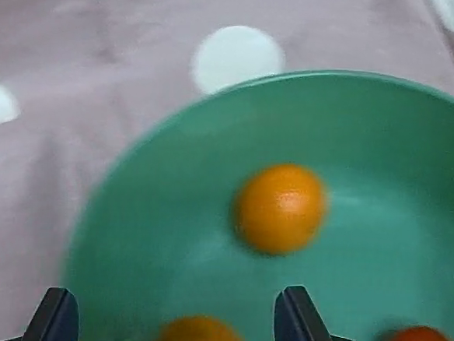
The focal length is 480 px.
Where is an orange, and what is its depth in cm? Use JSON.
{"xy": [280, 207], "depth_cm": 22.5}
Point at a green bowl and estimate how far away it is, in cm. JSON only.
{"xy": [448, 229], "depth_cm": 22.4}
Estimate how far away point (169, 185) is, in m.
0.23
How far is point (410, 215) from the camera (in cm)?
23.7
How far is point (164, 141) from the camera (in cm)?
21.5
